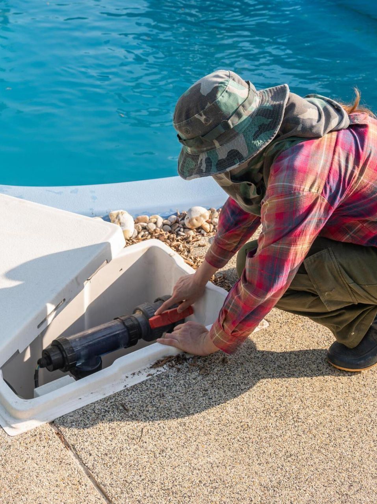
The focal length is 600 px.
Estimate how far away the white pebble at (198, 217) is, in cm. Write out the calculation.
Opposite edges: (184, 218), (209, 217)
Actual size ~ 12.1 cm
Size in pixels = sqrt((209 - 184)**2 + (218 - 217)**2) = 25 px
Distance from the camera = focal length * actual size / size in pixels = 600 * 12.1 / 25 = 290.4 cm
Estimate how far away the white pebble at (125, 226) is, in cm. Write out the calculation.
Opposite edges: (112, 210), (134, 237)
Actual size ~ 16.6 cm
Size in pixels = sqrt((134 - 112)**2 + (237 - 210)**2) = 35 px
Distance from the camera = focal length * actual size / size in pixels = 600 * 16.6 / 35 = 284.6 cm
